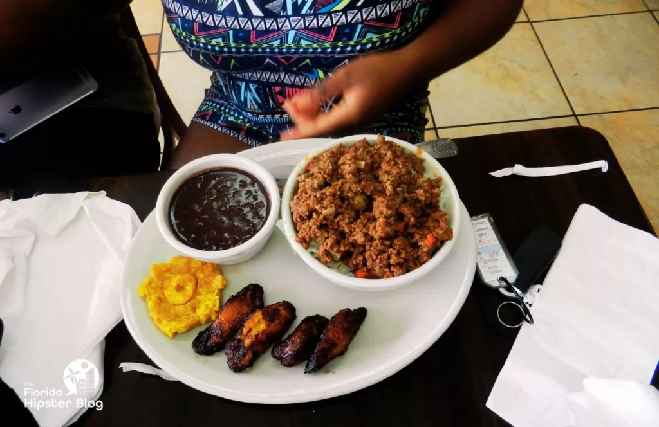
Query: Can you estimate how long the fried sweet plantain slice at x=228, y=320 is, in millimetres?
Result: About 75mm, I think.
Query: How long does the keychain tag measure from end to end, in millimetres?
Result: Around 79mm long.
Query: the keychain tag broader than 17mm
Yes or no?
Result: yes
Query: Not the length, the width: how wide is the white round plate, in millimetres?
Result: Just about 280mm.
